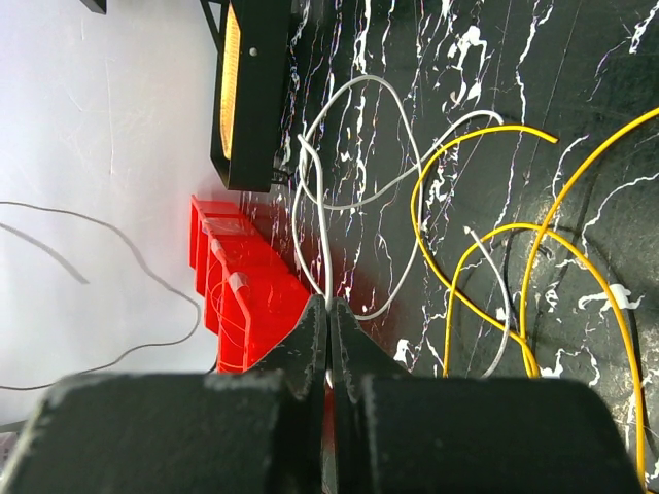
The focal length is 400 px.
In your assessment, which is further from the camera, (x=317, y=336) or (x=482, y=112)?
(x=482, y=112)

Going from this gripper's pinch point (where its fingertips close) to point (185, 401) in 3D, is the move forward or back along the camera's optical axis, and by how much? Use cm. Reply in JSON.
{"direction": "back", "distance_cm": 11.7}

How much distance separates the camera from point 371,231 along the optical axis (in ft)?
1.017

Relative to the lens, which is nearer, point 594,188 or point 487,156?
point 594,188

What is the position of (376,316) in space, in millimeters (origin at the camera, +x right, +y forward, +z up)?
(32, 303, -49)

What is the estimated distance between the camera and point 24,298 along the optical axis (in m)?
0.712

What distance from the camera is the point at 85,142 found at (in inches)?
26.08

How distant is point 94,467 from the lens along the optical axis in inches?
1.16

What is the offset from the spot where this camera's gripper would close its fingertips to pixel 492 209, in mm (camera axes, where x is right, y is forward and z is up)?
(82, 53, 40)

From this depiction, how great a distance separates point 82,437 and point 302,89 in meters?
0.461

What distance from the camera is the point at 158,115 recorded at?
2.256 ft

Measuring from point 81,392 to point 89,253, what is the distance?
0.812 meters

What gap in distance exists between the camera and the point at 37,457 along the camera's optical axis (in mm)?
30

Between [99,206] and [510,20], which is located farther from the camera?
[99,206]

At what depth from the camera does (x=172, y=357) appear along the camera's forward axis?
867mm

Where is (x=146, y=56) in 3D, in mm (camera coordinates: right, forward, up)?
(-304, 650, 318)

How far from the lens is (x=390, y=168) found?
28.6cm

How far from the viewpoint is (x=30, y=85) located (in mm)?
608

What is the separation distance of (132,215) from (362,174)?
56.5cm

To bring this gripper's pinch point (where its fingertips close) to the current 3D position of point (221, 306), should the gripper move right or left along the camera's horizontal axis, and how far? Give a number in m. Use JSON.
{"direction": "left", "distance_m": 0.122}

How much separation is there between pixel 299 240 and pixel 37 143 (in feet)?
1.637

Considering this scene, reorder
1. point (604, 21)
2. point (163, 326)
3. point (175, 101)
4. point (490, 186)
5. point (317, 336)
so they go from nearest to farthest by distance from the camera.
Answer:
point (317, 336)
point (604, 21)
point (490, 186)
point (175, 101)
point (163, 326)

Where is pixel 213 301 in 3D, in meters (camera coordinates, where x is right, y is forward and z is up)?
(-0.168, 0.564, -0.070)

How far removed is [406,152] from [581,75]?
0.394ft

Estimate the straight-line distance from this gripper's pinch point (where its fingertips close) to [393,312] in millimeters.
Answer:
143

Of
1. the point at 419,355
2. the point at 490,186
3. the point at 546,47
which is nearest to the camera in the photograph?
the point at 546,47

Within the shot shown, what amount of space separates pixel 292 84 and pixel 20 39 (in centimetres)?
44.2
